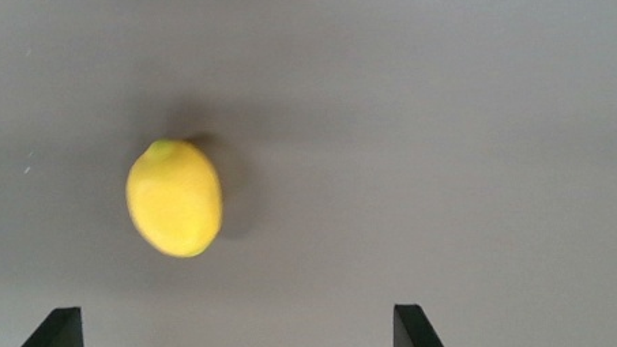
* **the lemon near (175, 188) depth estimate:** 37 centimetres
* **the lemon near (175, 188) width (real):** 7 centimetres
